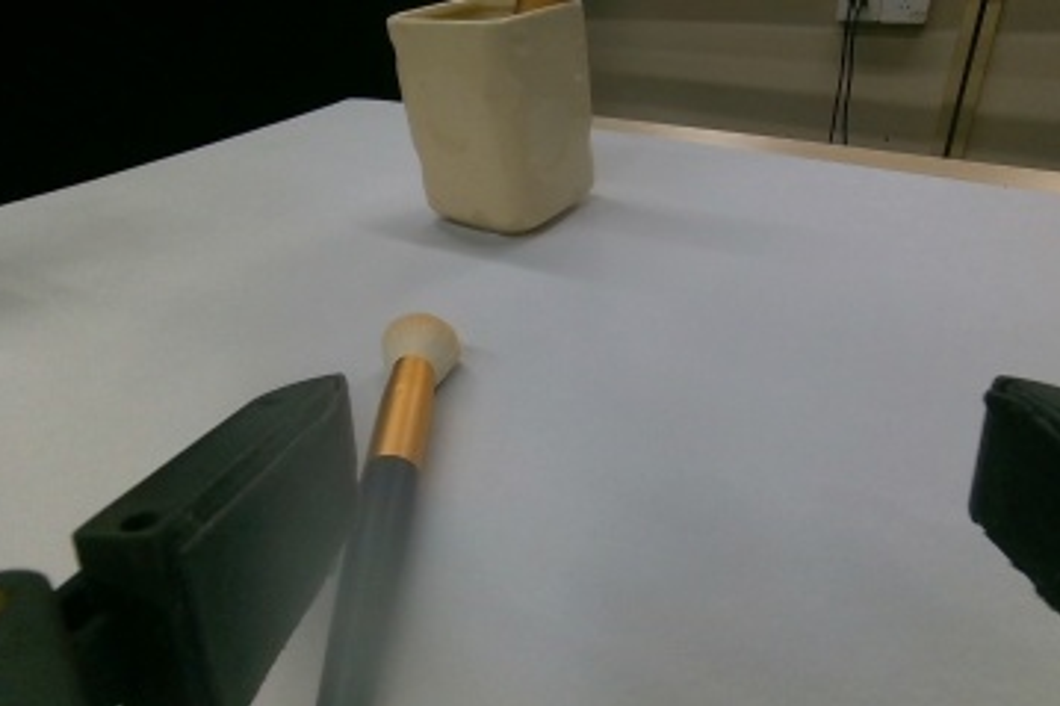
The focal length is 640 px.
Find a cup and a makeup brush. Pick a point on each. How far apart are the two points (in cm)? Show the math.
Cup: pixel (488, 60), depth ~ 29.7 cm
Makeup brush: pixel (420, 338), depth ~ 23.5 cm
Difference across the image ~ 13.2 cm
Depth difference = 29.7 - 23.5 = 6.2 cm
Distance = sqrt(difference across the image**2 + depth difference**2) = sqrt(13.2**2 + 6.2**2) = 14.6 cm
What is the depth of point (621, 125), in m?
0.580
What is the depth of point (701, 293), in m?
0.292
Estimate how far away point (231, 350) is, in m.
0.278
